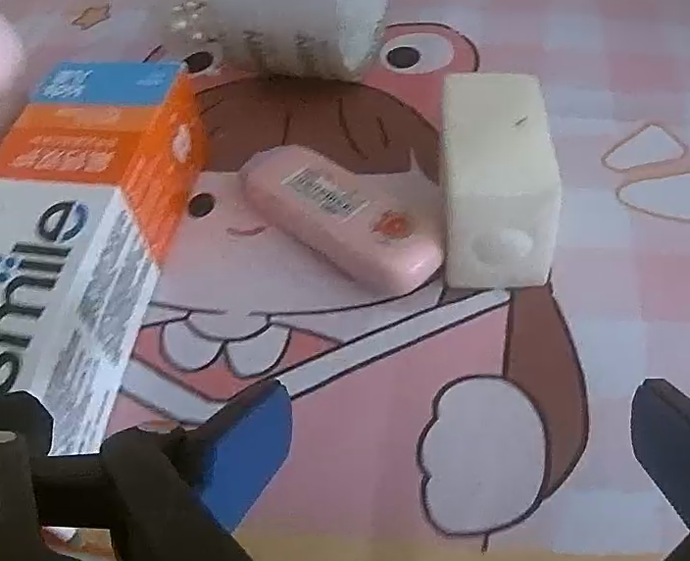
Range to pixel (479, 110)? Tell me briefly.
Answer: Relative to the camera, pixel (479, 110) sits at a depth of 7.9 in.
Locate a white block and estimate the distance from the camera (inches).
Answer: (497, 178), 7.3 in
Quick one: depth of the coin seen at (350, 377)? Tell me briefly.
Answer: I can't see the coin here.
